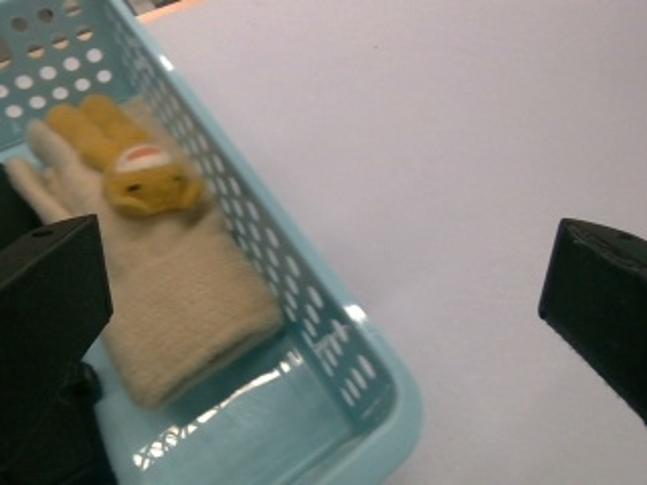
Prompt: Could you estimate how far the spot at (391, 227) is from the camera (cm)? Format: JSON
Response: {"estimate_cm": 25.9}

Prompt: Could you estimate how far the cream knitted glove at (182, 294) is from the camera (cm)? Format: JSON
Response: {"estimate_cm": 18.1}

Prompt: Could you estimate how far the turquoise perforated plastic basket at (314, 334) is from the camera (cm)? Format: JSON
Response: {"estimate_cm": 18.5}

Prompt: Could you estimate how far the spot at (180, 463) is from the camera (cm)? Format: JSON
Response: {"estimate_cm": 18.5}

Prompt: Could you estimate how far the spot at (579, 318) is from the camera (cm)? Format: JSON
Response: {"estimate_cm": 8.3}

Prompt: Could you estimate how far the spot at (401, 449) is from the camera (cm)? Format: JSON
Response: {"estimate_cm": 13.7}

